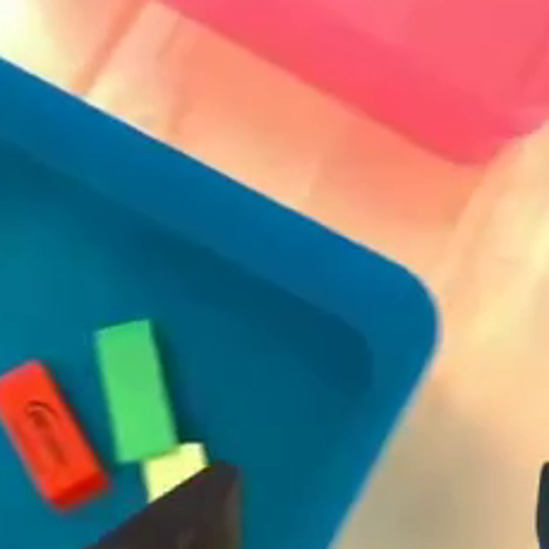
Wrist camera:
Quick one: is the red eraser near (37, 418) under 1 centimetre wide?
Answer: No
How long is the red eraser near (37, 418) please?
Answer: 5.0 centimetres
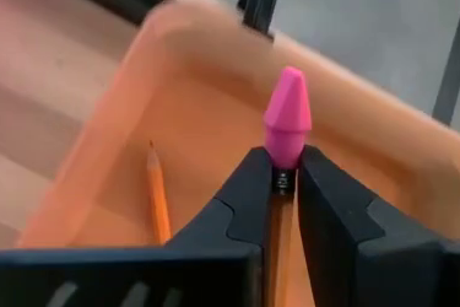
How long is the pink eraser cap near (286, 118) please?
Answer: 2.7 centimetres
